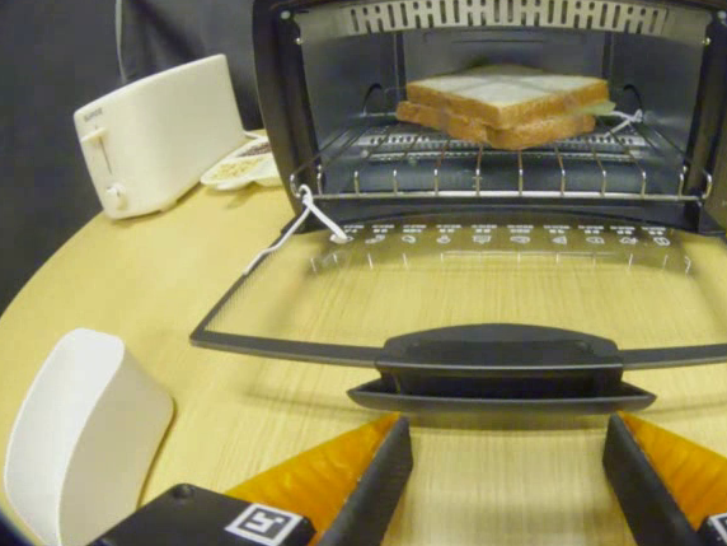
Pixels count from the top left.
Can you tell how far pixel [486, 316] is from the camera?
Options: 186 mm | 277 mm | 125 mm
186 mm
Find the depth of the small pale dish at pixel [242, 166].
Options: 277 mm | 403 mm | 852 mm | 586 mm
403 mm
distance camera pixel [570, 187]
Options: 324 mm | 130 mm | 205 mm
205 mm
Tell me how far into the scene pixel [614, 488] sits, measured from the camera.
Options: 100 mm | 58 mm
100 mm
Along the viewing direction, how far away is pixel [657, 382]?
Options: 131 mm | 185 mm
131 mm
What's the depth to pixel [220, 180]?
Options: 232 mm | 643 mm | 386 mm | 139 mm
386 mm
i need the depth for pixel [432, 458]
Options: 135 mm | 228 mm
135 mm
